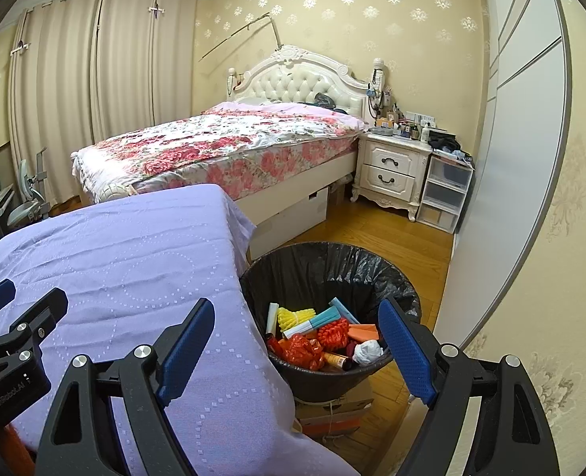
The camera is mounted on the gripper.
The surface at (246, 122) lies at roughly 59 inches from the camera.
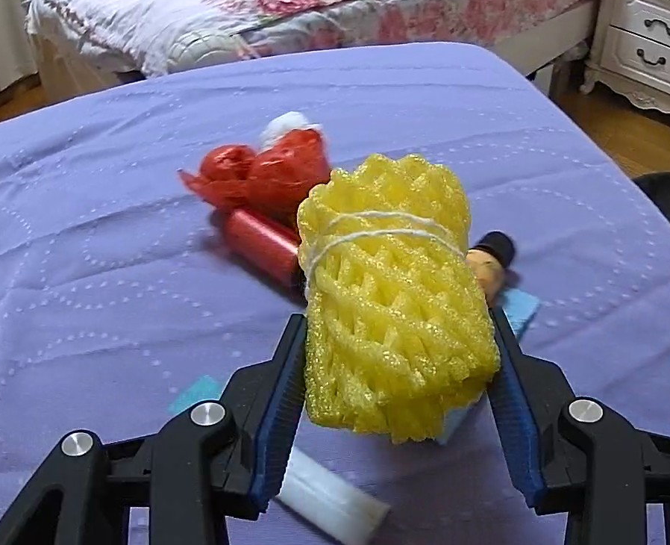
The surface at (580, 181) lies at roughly 10 inches from the camera.
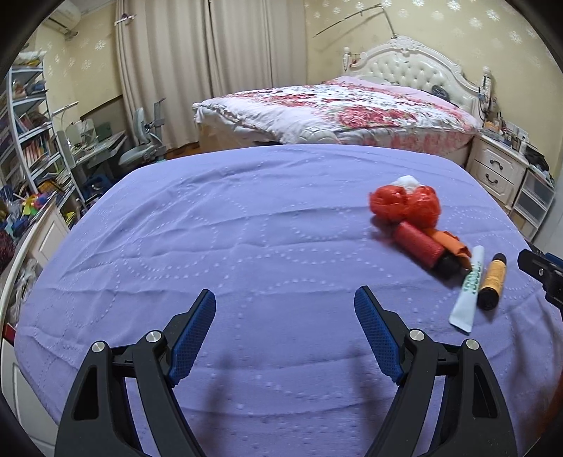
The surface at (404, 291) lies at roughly 6 inches from the camera.
